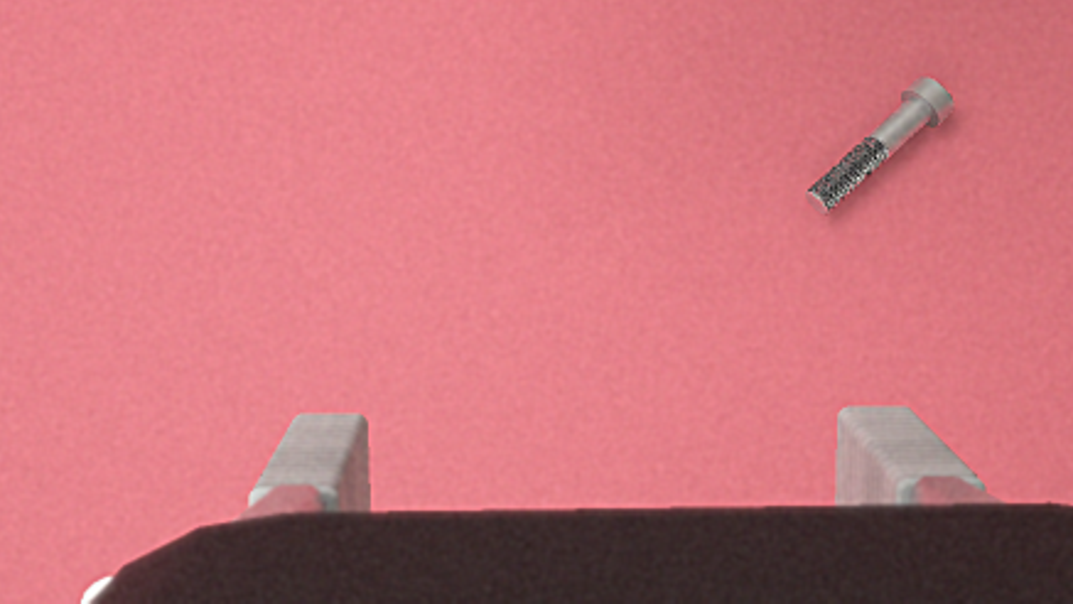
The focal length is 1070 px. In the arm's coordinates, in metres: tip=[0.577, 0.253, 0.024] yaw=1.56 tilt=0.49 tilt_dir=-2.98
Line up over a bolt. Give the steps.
Bolt: at (882, 141)
Where the gripper would land: (617, 501)
Gap right in the image ≈ 0.071 m
Gap up in the image ≈ 0.086 m
Image right, in the arm's axes = (cos(yaw), sin(yaw)) = (cos(1.56), sin(1.56)) = (0.011, 1.000)
Image up, in the arm's axes = (-sin(yaw), cos(yaw)) = (-1.000, 0.011)
Move = gap right × image right + gap up × image up = 0.071 × (0.011, 1.000) + 0.086 × (-1.000, 0.011) = (-0.085, 0.072) m
Target = tip + move = (0.577, 0.253) + (-0.085, 0.072) = (0.492, 0.325) m
Distance to move = √((-0.085)² + 0.072²) = 0.111 m
Lined up before the move (within 0.02 m)? 0.111 ≥ 0.02, so no
